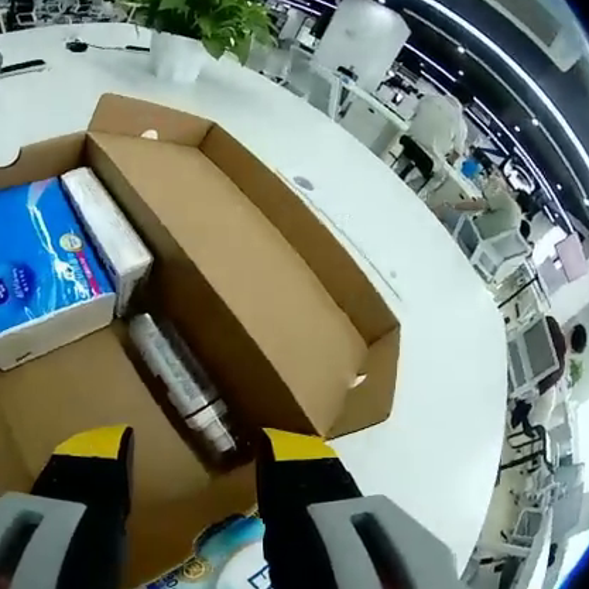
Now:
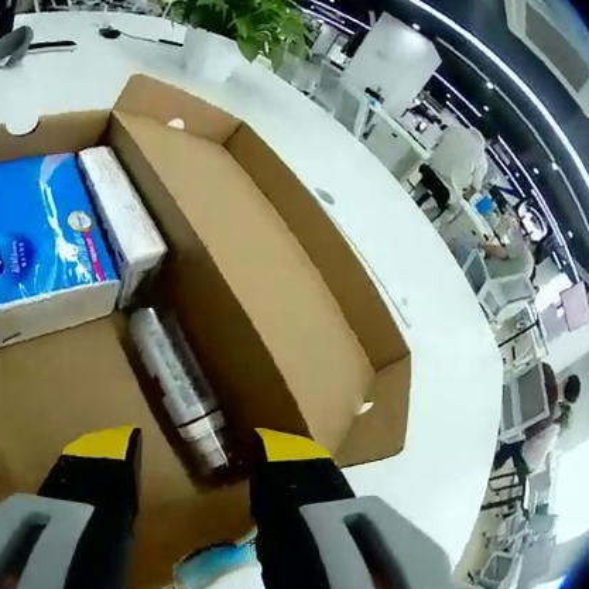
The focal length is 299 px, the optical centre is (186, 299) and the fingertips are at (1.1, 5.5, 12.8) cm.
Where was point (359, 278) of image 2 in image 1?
[342, 259]
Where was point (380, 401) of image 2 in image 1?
[372, 373]
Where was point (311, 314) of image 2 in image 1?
[297, 298]
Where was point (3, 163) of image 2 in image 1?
out of view
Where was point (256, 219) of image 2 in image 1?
[234, 217]
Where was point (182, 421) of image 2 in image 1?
[188, 412]
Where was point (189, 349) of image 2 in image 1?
[186, 346]
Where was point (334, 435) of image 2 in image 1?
[326, 410]
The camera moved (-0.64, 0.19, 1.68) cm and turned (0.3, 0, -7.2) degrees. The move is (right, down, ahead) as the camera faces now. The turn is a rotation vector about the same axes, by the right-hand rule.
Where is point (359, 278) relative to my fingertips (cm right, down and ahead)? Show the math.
Same point in image 1: (342, 259)
Lens distortion: too large to triangulate
Depth ≈ 23.6 cm
Right of the camera ≈ 15.6 cm
Down from the camera ≈ -1.8 cm
Offset = (right, down, depth) - fingertips = (15.6, -1.8, 23.6) - (1.1, 5.5, 12.8) = (14.5, -7.3, 10.8) cm
Between the fingers? no
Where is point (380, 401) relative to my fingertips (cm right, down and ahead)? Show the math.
Same point in image 1: (372, 373)
Lens distortion: too large to triangulate
Depth ≈ 16.1 cm
Right of the camera ≈ 13.0 cm
Down from the camera ≈ 6.9 cm
Offset = (right, down, depth) - fingertips = (13.0, 6.9, 16.1) - (1.1, 5.5, 12.8) = (11.9, 1.4, 3.3) cm
Between the fingers? no
